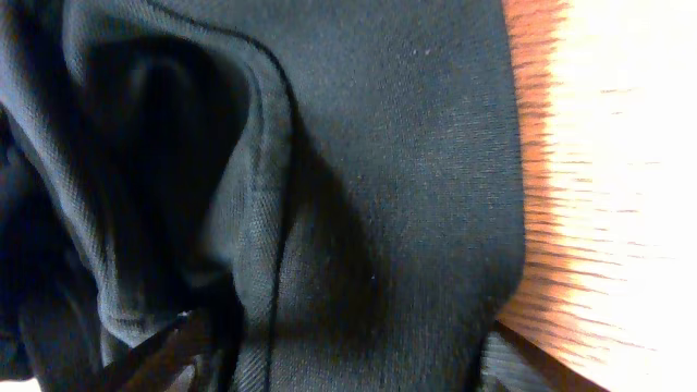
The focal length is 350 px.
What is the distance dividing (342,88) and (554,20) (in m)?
0.045

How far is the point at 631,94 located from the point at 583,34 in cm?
1.4

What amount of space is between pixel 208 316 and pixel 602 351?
0.314 feet

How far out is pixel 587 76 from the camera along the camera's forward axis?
0.068 metres

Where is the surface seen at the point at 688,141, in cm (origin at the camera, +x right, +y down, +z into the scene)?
(6.3, -1.0, 6.4)

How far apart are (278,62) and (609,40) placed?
6.9 cm

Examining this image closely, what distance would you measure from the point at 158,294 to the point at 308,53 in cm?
7.6

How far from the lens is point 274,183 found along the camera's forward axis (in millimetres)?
87

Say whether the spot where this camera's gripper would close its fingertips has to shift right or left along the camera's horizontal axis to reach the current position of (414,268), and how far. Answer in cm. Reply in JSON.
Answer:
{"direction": "right", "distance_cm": 1.7}

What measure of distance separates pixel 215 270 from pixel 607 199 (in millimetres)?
99

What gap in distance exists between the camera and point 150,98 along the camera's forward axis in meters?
0.102

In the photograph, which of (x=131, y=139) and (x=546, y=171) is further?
(x=131, y=139)

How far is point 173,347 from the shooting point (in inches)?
2.79

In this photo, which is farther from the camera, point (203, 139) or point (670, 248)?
point (203, 139)

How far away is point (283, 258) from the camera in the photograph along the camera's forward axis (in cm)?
8.5

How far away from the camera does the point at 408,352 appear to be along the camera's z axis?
8.4cm

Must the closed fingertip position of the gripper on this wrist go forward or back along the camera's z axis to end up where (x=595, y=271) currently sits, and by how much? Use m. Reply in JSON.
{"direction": "back", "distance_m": 0.017}

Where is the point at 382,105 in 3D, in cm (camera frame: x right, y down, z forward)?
(0.9, -2.1, 8.2)

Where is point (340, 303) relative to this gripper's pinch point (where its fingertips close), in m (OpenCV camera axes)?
(-0.001, -0.009, -0.010)

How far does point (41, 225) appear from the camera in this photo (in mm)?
130

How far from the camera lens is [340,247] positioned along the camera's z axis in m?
0.086

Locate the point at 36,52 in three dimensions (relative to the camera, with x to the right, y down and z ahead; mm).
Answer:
(-84, -39, 95)

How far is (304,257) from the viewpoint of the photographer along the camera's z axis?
0.279 feet

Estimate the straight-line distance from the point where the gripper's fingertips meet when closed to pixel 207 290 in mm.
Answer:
41
